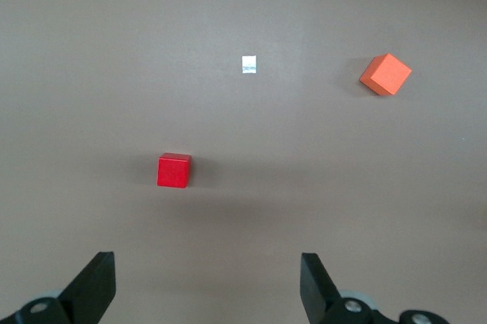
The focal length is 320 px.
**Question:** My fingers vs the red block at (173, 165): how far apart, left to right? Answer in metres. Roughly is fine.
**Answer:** About 0.08 metres to the left, I think.

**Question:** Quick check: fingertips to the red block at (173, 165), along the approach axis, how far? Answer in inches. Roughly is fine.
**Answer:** Something like 14 inches.

